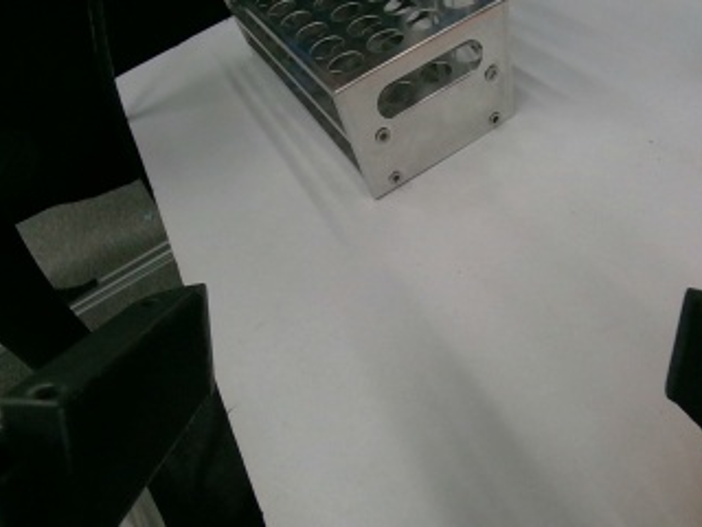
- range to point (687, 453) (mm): 157
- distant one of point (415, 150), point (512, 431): point (415, 150)
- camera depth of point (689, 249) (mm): 199
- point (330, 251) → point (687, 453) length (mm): 186
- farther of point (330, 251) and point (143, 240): point (143, 240)
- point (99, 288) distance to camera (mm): 1377
